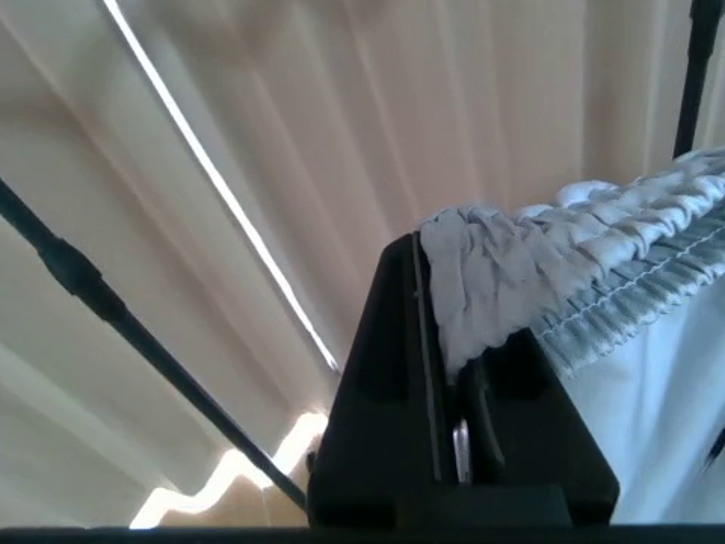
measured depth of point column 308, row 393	103.2cm
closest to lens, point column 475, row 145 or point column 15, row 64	Point column 15, row 64
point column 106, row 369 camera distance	84.8cm
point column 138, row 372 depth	87.2cm
